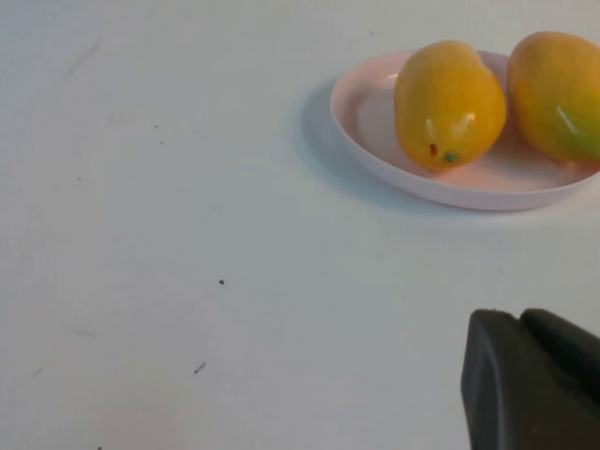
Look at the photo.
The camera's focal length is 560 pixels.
the pink plate at pixel (375, 141) further than 0.18 m from cam Yes.
Which of these is closer to the viewer: the point at (448, 328) or the point at (416, 238)? The point at (448, 328).
How much is the distance from the point at (416, 238) to the pink plate at pixel (375, 141)? Roughly is fine. About 0.09 m.
Estimate the distance from the camera to the point at (525, 154). Roughly is fine. About 0.36 m.
Does the point at (110, 47) fall at a range of less than 0.2 m from the camera? No.
